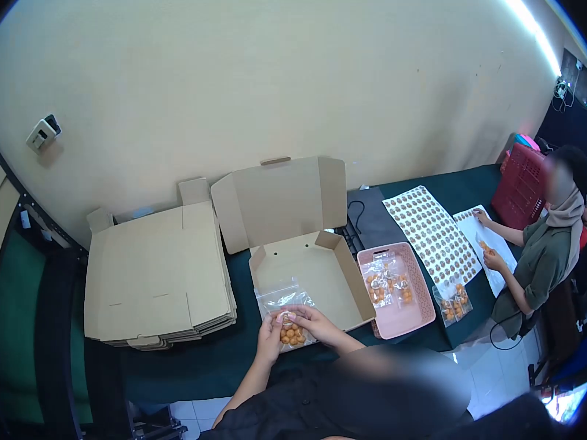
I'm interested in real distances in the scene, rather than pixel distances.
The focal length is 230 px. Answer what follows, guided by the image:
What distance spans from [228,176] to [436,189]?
1.053 metres

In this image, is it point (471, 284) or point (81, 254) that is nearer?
point (81, 254)

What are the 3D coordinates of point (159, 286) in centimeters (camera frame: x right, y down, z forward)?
(-34.0, 16.9, 48.0)

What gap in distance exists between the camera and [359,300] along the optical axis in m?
0.676

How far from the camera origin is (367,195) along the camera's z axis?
3.139 feet

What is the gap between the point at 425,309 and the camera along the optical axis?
65.3 cm

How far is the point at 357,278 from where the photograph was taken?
27.80 inches

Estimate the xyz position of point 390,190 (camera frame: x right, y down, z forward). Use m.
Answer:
(0.457, -0.140, 0.982)

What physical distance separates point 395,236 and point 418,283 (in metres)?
0.209

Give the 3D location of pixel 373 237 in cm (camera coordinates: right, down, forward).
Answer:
(30.6, 6.4, 82.0)

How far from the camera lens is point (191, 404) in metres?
0.939

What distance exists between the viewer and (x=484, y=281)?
2.316 feet

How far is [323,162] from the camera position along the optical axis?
0.773 meters

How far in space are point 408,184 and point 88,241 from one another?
142.0 cm

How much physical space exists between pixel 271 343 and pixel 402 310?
1.632 ft

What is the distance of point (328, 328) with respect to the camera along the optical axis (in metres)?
0.428

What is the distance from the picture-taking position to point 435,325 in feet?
1.971

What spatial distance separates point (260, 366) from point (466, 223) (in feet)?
3.676

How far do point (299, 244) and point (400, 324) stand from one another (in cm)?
47.8
